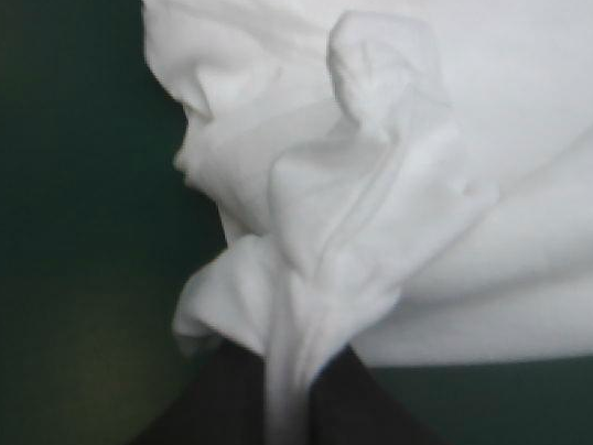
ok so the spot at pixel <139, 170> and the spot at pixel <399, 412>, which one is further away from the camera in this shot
It's the spot at pixel <139, 170>.

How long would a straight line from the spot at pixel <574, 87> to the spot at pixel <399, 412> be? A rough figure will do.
The distance is about 16 cm.

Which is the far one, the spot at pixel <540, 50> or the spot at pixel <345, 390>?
The spot at pixel <540, 50> is the farther one.

